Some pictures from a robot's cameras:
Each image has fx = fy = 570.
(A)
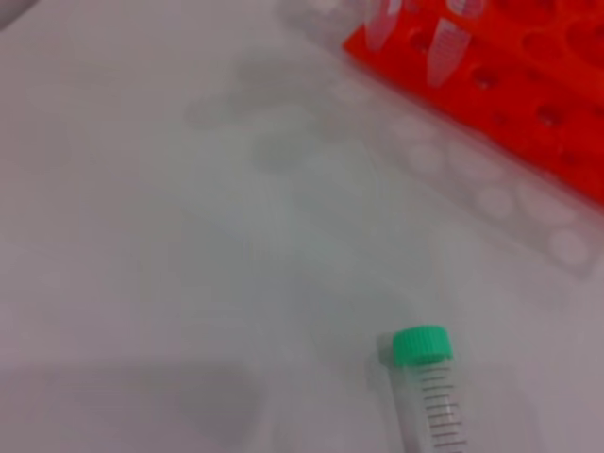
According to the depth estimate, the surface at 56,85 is 10.9 inches from the camera.
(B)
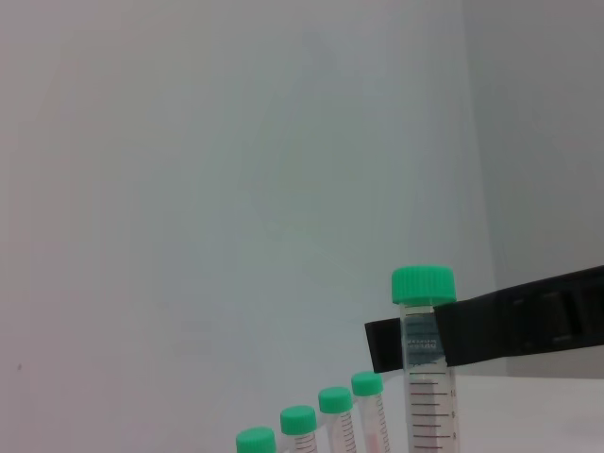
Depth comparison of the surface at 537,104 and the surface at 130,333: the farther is the surface at 537,104.
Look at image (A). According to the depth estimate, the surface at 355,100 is 11.4 inches from the camera.
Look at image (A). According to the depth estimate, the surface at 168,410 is 8.4 inches from the camera.
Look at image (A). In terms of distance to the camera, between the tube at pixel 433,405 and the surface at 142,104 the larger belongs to the surface at 142,104.
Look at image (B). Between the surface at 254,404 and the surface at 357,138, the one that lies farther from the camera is the surface at 357,138.
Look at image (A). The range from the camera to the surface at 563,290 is 9.8 inches.
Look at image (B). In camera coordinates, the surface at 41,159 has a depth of 16.5 inches.
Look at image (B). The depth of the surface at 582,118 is 36.6 inches.
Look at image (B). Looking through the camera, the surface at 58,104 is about 17.1 inches away.
